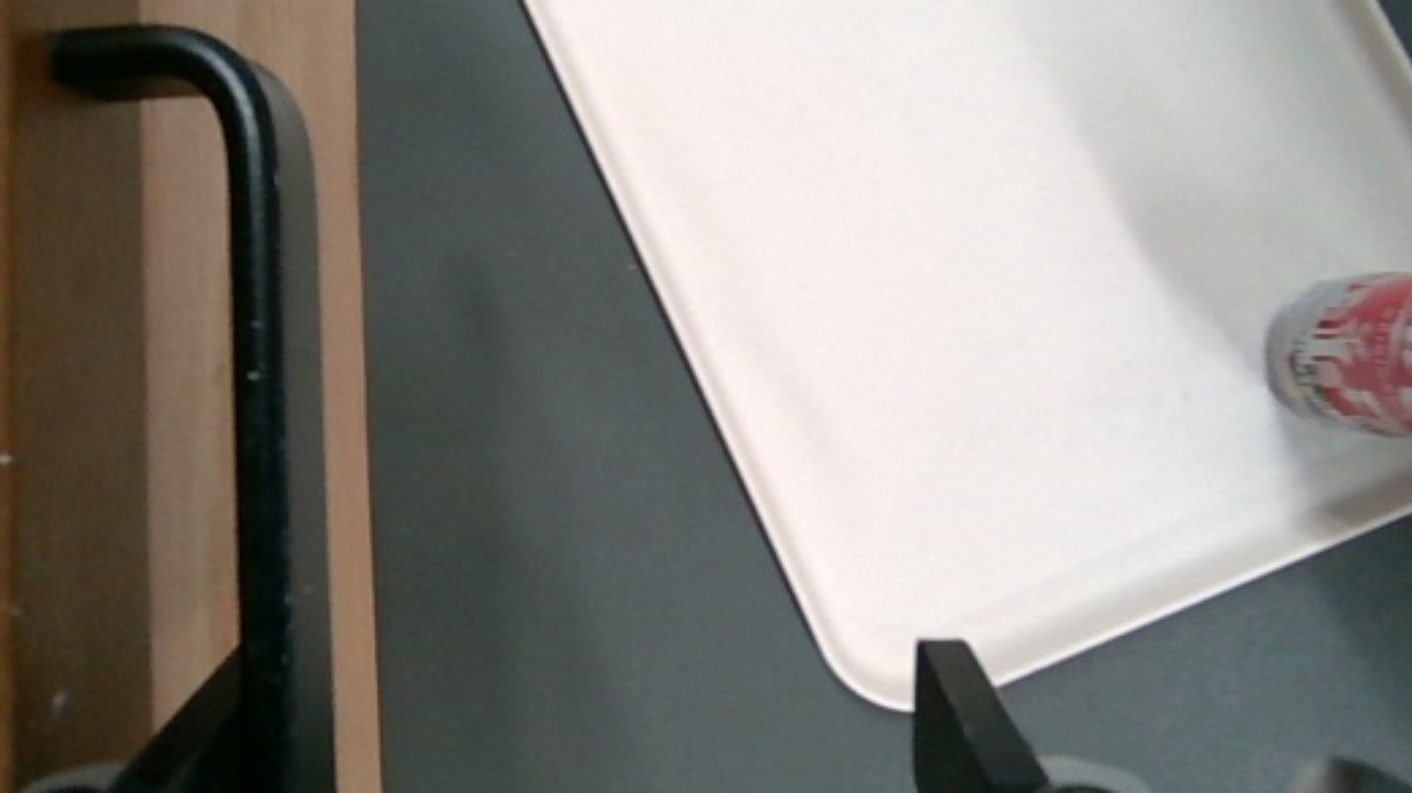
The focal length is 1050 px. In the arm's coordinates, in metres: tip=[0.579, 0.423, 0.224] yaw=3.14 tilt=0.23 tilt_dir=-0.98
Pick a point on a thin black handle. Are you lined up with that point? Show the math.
Thin black handle: at (101, 61)
Where the gripper would land: (723, 480)
Offset right in the picture ≈ -0.066 m
Offset up in the picture ≈ 0.088 m
Picture right, in the arm's axes = (cos(yaw), sin(yaw)) = (cos(3.14), sin(3.14)) = (-1.000, 0.002)
Picture up, in the arm's axes = (-sin(yaw), cos(yaw)) = (-0.002, -1.000)
Move = offset right × picture right + offset up × picture up = -0.066 × (-1.000, 0.002) + 0.088 × (-0.002, -1.000) = (0.066, -0.088) m
New position = tip + move = (0.579, 0.423) + (0.066, -0.088) = (0.645, 0.335) m
Distance to move = √(0.066² + (-0.088)²) = 0.110 m
Lined up (within 0.02 m)? 0.110 ≥ 0.02, so no
